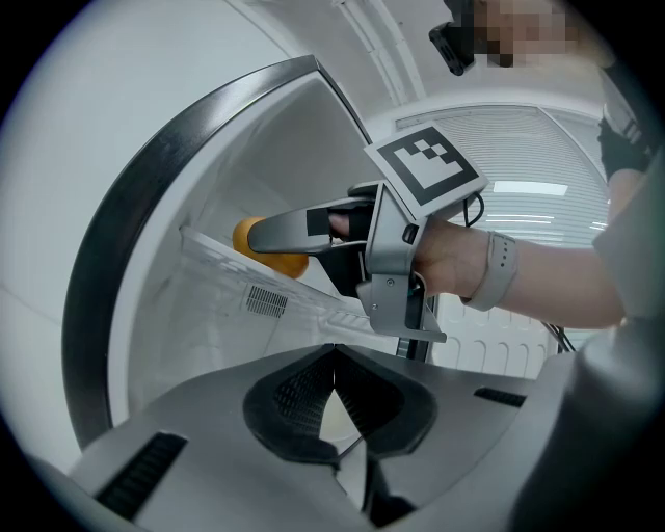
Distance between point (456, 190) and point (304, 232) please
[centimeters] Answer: 12.2 cm
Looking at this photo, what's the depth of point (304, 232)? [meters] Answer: 0.121 m
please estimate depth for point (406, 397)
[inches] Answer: 1.4 in
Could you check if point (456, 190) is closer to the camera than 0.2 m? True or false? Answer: True
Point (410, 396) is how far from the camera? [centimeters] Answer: 3.7 cm
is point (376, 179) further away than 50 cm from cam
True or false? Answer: False
